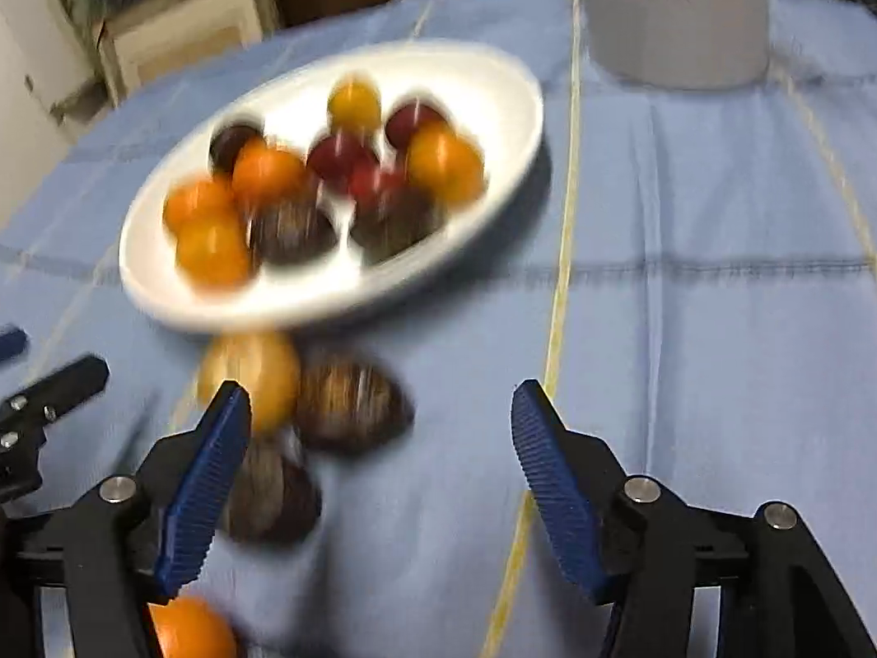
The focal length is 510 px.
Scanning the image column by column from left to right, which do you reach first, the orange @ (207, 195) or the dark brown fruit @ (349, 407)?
The orange
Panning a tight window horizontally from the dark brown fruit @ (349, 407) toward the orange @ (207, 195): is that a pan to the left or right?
Left
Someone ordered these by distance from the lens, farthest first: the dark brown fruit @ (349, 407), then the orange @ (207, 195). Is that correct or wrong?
Wrong
